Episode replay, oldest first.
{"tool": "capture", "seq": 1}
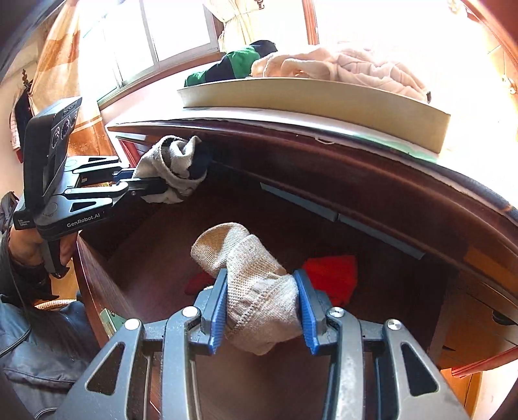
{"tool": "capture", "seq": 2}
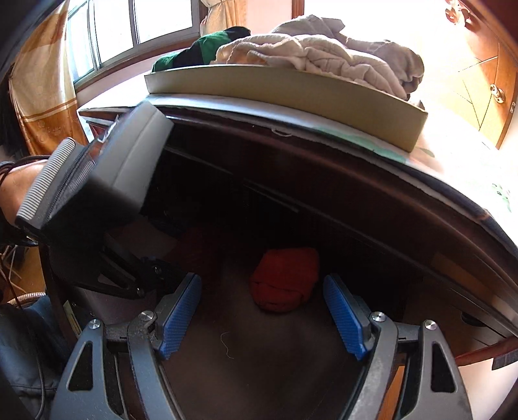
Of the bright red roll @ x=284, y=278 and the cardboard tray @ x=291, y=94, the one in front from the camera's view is the cardboard tray.
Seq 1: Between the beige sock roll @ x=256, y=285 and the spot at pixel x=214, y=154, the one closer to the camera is the beige sock roll @ x=256, y=285.
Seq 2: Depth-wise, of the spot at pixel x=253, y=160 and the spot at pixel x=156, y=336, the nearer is the spot at pixel x=156, y=336.
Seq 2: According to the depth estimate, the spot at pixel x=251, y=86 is 0.118 m from the camera.
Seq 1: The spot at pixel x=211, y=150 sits 0.189 m from the camera.
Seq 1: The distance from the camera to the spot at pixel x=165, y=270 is 0.237 m.
